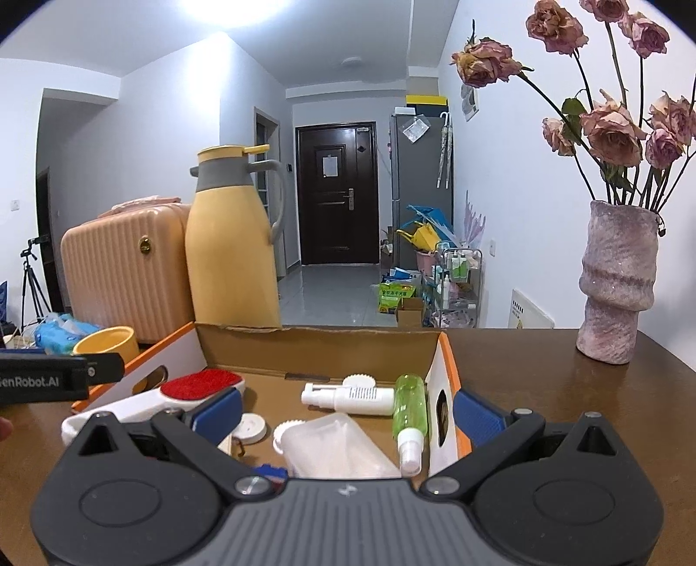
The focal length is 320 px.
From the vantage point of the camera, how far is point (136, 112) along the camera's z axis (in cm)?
223.0

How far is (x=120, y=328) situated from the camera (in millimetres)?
379

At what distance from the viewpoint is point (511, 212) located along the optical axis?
134.7 centimetres

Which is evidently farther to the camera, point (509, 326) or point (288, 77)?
point (288, 77)

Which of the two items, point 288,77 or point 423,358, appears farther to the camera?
point 288,77

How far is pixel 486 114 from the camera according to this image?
1485 millimetres

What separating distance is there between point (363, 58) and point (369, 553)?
4.139 meters

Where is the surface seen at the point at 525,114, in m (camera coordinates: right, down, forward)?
(0.730, -0.827, 1.000)

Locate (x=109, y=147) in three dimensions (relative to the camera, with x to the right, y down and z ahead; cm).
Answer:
(-252.0, -176.0, 236.6)

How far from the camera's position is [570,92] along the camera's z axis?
25.18 inches

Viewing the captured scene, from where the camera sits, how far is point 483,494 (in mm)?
51

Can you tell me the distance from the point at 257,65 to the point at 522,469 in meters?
4.072

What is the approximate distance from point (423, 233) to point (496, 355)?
7.229 feet

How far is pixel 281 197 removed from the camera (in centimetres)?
43.6

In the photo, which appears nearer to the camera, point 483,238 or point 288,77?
point 483,238

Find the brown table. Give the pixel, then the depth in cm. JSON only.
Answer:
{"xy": [543, 369], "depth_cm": 39.1}

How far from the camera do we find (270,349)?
40.0 cm

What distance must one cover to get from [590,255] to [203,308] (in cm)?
59.2
